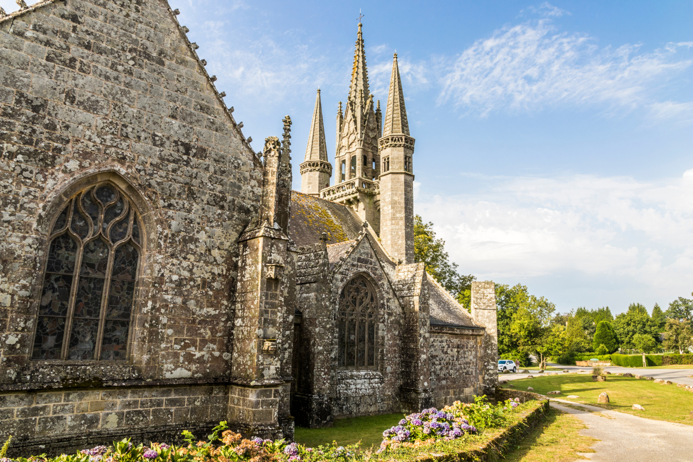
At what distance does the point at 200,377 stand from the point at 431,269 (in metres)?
24.8

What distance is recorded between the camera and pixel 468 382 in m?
19.4

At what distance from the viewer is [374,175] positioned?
97.1ft

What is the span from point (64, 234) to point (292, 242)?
4370 millimetres

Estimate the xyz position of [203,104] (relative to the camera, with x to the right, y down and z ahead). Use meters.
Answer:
(-3.14, -2.79, 9.86)

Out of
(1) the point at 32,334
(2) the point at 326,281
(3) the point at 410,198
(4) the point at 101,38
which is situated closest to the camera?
(1) the point at 32,334

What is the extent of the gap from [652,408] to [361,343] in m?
12.6

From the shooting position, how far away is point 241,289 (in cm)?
950

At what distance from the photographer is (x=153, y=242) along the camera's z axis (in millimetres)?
8711

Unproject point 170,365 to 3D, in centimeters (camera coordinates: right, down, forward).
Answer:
(-334, 256, 851)

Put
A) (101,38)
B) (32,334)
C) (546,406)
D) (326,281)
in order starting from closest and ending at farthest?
(32,334) → (101,38) → (326,281) → (546,406)

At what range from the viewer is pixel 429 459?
676cm

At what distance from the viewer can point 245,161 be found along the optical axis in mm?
10234

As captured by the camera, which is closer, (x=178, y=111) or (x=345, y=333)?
(x=178, y=111)

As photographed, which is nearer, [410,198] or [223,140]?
[223,140]

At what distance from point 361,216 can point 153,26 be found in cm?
1829

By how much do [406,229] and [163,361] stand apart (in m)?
16.8

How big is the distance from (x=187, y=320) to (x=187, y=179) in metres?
2.90

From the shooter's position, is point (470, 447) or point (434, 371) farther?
point (434, 371)

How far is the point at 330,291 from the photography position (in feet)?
43.9

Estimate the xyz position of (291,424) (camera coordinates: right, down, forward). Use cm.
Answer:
(-121, 428, 994)

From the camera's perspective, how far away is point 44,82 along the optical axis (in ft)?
26.0

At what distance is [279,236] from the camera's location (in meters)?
9.52
